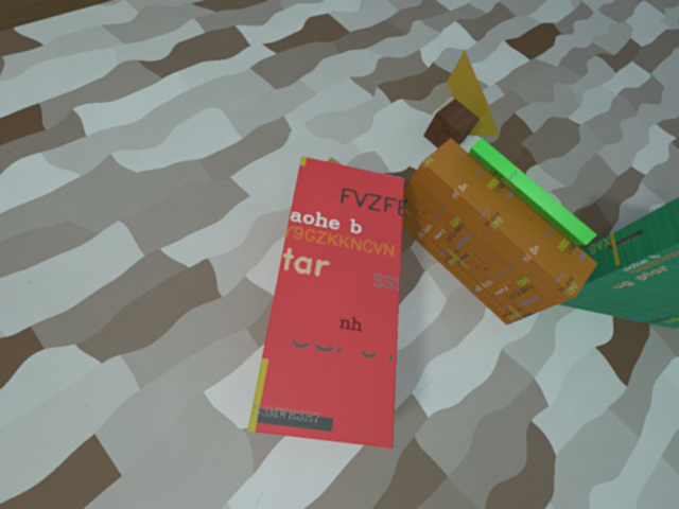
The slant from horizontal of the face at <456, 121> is 1°.
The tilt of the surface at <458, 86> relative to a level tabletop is 90°.
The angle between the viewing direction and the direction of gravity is 27°.
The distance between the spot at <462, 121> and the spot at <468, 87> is 5.7 centimeters.
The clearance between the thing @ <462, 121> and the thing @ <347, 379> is 11.5 centimeters.
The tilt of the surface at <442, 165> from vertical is 90°.
